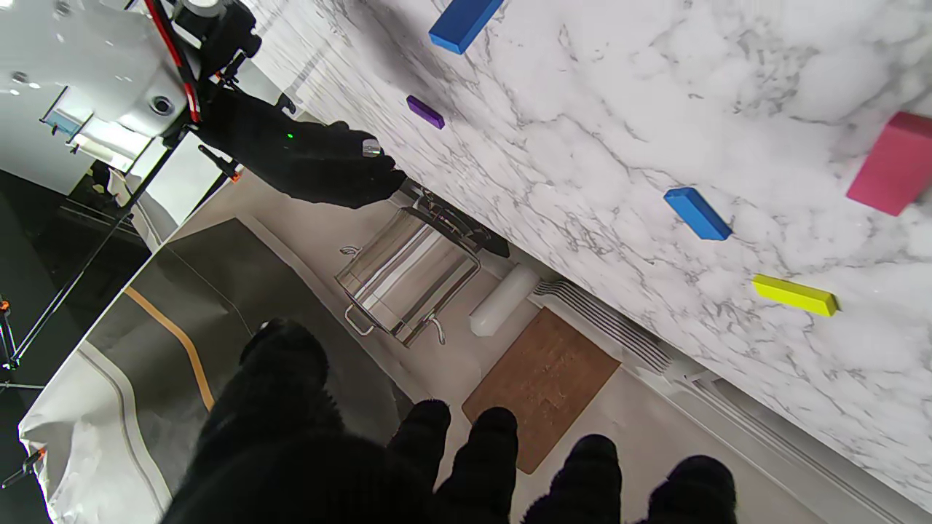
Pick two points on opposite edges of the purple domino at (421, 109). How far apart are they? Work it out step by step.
Physical size ~ 4.8 cm
Edge pixels: (407, 99), (444, 124)
Size in the image = sqrt((444 - 407)**2 + (124 - 99)**2) = 45 px
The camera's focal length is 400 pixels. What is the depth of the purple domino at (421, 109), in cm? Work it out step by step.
Distance = focal length * physical size / size in the image = 400 * 4.8 / 45 = 42.7 cm
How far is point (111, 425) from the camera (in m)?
0.92
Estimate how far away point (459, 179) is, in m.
0.60
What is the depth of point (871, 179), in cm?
14.8
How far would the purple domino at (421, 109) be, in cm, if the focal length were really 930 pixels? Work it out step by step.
Distance = focal length * physical size / size in the image = 930 * 4.8 / 45 = 99.2 cm
